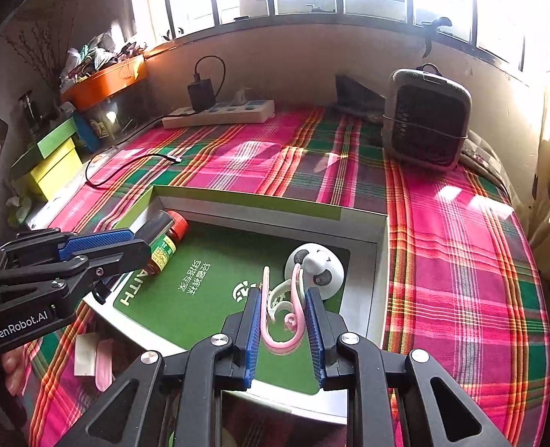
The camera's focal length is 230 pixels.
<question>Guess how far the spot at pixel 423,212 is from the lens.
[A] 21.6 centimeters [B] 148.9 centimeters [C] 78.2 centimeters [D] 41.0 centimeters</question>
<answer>A</answer>
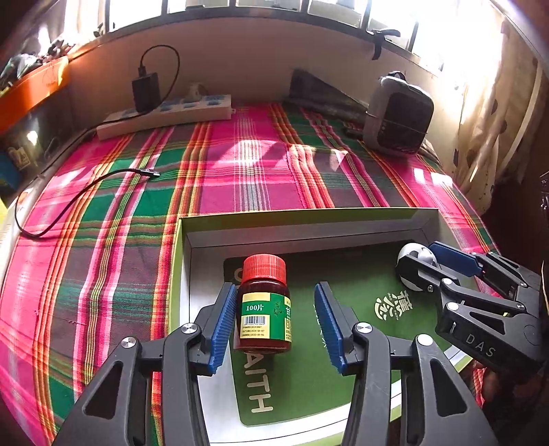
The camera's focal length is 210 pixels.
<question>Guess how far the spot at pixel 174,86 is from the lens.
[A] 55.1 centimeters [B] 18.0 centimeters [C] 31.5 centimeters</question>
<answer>C</answer>
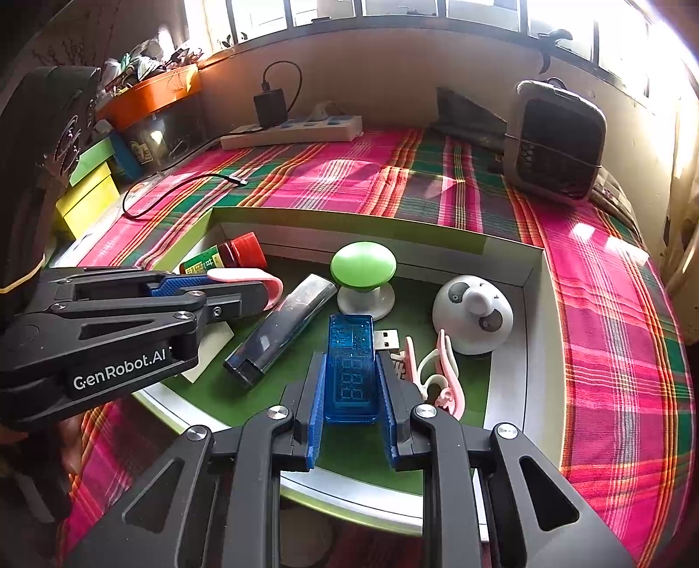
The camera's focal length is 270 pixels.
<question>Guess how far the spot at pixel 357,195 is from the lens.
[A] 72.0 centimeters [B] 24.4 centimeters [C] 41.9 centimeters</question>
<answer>B</answer>
